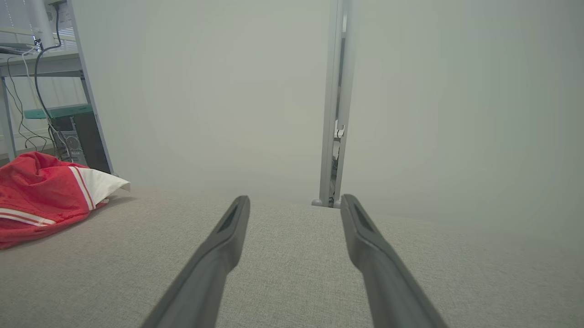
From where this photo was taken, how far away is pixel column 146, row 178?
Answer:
Roughly 101.0 centimeters from the viewpoint.
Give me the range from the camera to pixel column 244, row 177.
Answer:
Its depth is about 86.3 centimeters.
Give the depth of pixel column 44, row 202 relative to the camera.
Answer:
36.7 centimeters, roughly.
